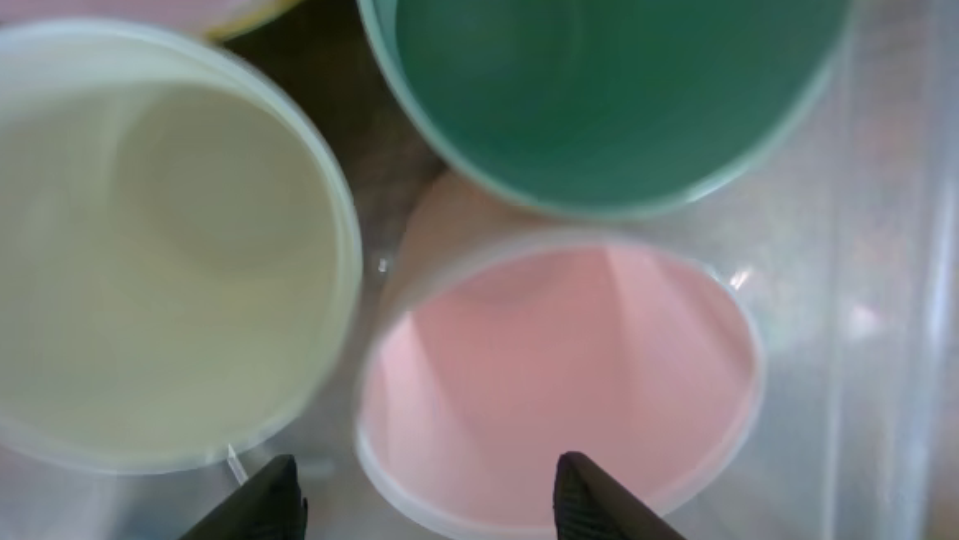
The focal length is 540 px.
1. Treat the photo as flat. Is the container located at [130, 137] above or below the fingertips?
above
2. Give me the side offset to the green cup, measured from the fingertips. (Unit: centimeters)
4.8 right
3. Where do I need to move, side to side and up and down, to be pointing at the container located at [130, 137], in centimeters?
9.0 left / 4.4 up
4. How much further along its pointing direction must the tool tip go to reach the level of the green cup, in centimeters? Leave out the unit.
10.7
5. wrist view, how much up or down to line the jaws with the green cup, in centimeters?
6.3 up
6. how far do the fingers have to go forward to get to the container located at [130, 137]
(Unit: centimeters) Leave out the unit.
9.1
